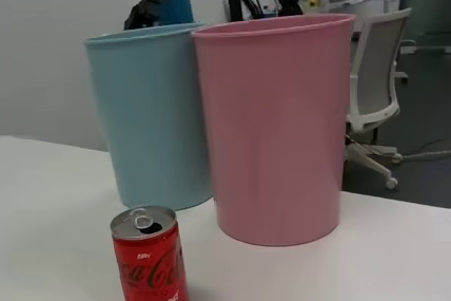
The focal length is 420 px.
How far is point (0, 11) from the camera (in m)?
1.466
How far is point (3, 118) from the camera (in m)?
1.545
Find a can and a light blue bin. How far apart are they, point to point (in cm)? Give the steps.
Can: at (151, 287), depth ≈ 32.2 cm
Light blue bin: at (151, 115), depth ≈ 49.8 cm
Difference in the image plane ≈ 17.4 cm
Depth difference = 49.8 − 32.2 = 17.6 cm
Distance = √(difference in the image plane² + depth difference²) = √(17.4² + 17.6²) = 24.7 cm
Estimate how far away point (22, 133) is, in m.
1.619
